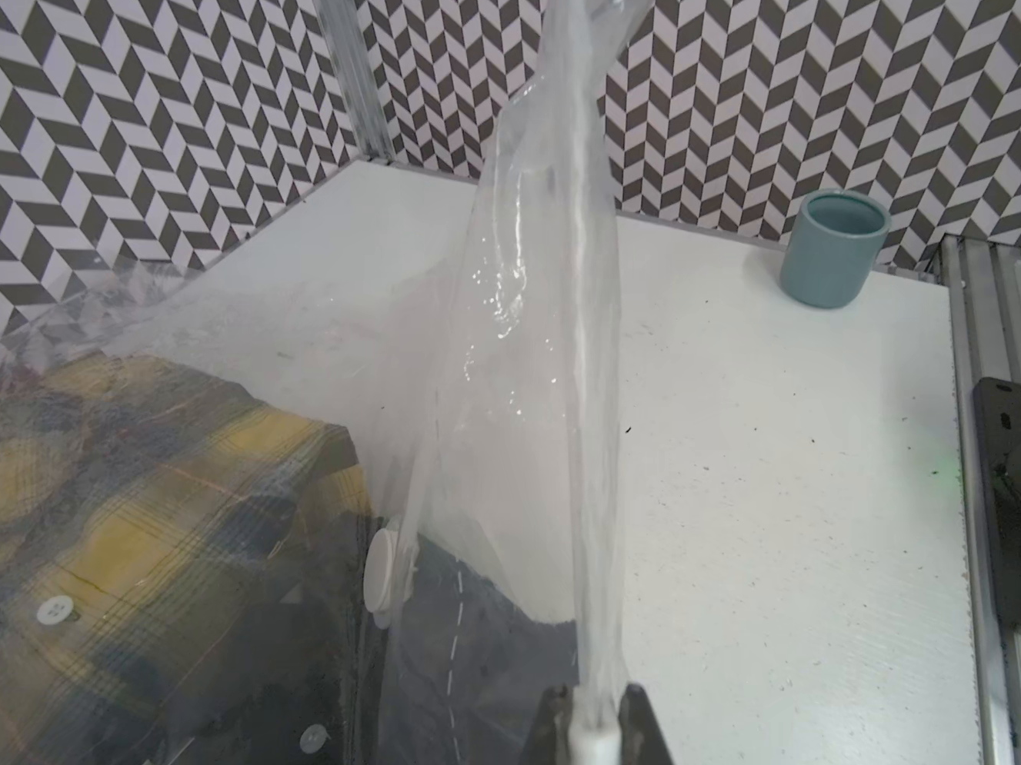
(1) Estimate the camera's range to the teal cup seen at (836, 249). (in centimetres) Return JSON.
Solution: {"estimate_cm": 43.0}
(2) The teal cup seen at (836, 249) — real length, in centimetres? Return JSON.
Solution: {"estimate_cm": 10.1}
